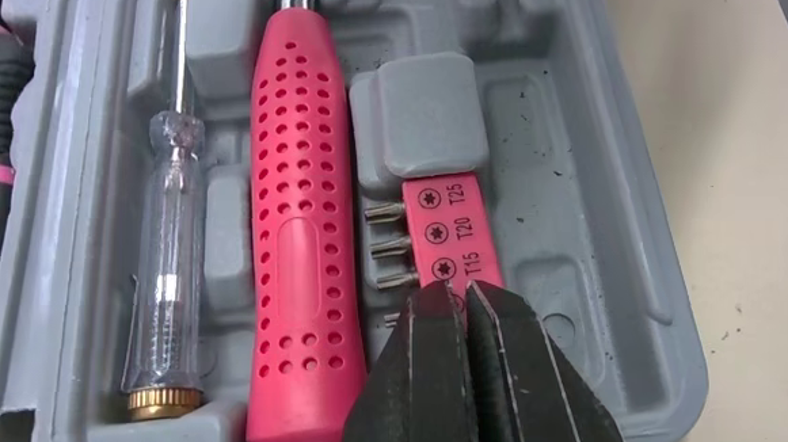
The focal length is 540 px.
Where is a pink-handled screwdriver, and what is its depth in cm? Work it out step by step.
Location: (303, 229)
Endpoints: (252, 231), (354, 233)
Size in pixels = sqrt((354 - 252)^2 + (233 - 231)^2) = 102 px
Real size: about 2.1 cm
Depth = focal length * real size / size in pixels = 540 * 2.1 / 102 = 11.1 cm
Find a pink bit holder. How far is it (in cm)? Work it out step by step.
Location: (450, 224)
Endpoints: (413, 254), (491, 236)
Size in pixels = sqrt((491 - 413)^2 + (254 - 236)^2) = 80 px
Real size: about 1.7 cm
Depth = focal length * real size / size in pixels = 540 * 1.7 / 80 = 11.5 cm
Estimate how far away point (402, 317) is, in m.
0.083
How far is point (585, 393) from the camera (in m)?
0.065
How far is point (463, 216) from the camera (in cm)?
11.3
